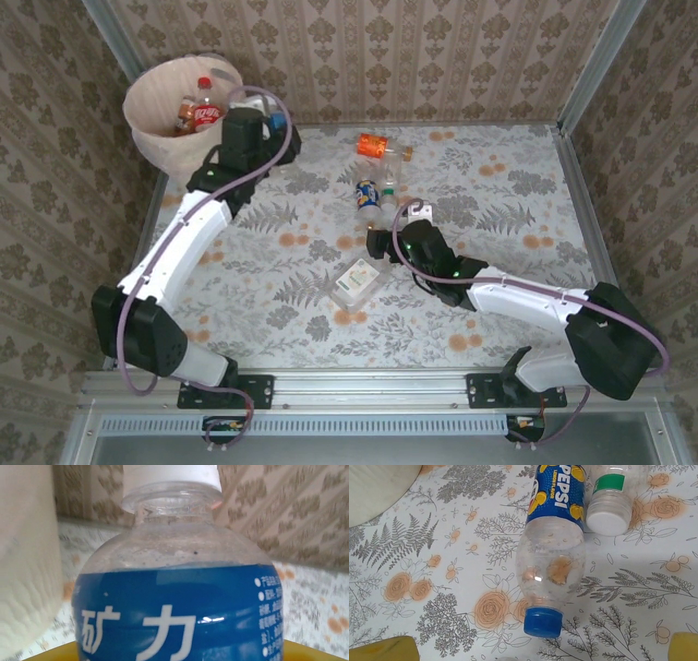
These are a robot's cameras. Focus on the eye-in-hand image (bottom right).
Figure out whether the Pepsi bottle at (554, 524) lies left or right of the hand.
right

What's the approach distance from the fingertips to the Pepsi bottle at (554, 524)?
13.6 cm

